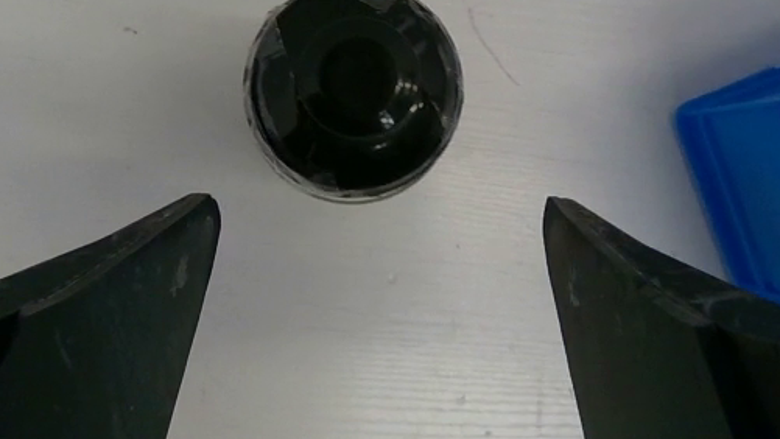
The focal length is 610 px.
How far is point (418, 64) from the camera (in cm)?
15.2
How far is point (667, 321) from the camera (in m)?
0.08
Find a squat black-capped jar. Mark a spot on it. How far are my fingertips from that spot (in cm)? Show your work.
Where the fingertips would meet: at (377, 210), depth ≈ 14.9 cm
Squat black-capped jar: at (354, 77), depth ≈ 14.2 cm
Forward = object depth − fingertip depth = 14.2 − 14.9 = -0.7 cm
Right of the fingertips ≈ -0.5 cm
Down from the fingertips ≈ -3.2 cm
Straight-line distance = √(forward² + right² + down²) = √((-0.7)² + (-0.5)² + (-3.2)²) = 3.3 cm
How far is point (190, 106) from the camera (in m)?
0.26
